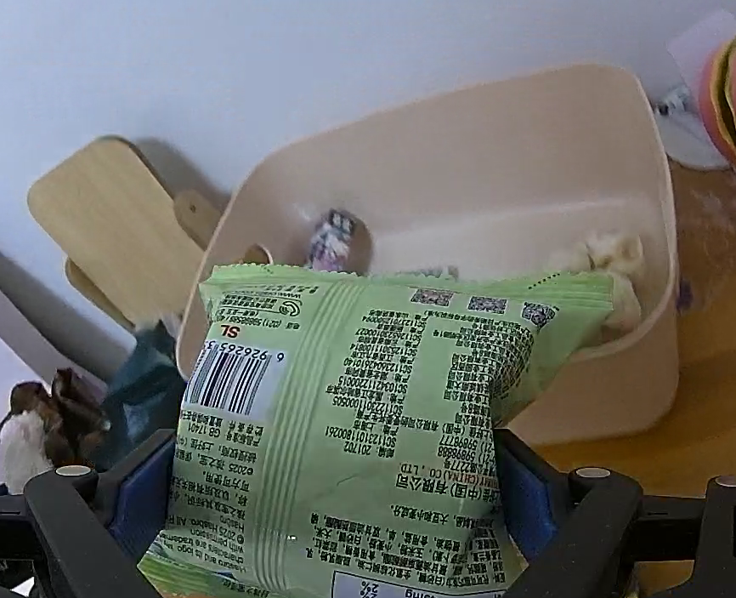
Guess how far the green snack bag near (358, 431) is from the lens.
0.114 m
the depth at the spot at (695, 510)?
0.083 m
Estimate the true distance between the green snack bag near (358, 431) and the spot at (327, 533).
0.020 m
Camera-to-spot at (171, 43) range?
0.428 m
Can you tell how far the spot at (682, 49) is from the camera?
0.360 m
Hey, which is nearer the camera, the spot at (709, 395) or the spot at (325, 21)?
the spot at (709, 395)
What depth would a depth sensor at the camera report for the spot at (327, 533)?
0.110 m
